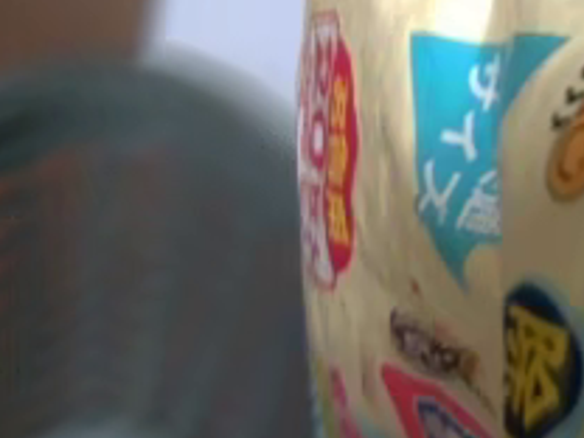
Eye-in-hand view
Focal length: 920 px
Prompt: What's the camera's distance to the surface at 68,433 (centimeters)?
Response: 57.2 cm

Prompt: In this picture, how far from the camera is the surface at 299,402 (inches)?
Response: 18.7 in

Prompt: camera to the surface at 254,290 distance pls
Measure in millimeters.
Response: 452 mm

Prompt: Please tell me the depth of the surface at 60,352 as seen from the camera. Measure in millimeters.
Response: 535 mm

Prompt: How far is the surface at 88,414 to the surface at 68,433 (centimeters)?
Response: 1.7 cm

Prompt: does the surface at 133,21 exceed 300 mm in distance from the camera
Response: yes

